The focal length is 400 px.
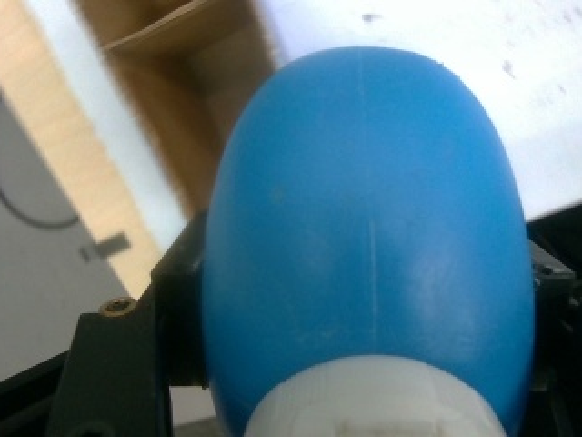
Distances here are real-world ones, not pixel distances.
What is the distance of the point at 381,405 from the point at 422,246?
0.02m

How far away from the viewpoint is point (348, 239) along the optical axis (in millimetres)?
62

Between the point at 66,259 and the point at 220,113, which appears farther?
the point at 66,259

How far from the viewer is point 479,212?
0.07 metres

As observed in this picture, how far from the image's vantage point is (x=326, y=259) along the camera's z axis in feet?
0.20

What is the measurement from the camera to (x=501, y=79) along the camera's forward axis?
1.247 ft

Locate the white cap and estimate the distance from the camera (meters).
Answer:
(373, 405), 0.051 meters

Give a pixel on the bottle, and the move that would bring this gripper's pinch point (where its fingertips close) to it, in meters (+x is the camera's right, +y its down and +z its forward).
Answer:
[364, 237], offset (-0.002, -0.005, -0.051)

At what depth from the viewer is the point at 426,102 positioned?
71 millimetres

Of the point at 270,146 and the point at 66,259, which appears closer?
the point at 270,146

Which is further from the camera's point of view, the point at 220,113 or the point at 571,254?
the point at 571,254

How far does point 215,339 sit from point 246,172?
0.098 feet

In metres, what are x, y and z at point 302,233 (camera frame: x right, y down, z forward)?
(0.002, 0.002, 0.064)

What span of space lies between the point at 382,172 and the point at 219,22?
0.29 meters

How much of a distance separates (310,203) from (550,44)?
42.2 cm

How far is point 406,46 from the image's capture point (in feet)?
1.24

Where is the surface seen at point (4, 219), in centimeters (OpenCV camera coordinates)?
(-87.0, 0.2, 122.1)

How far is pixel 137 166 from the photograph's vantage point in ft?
1.46

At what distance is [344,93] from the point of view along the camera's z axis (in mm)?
72
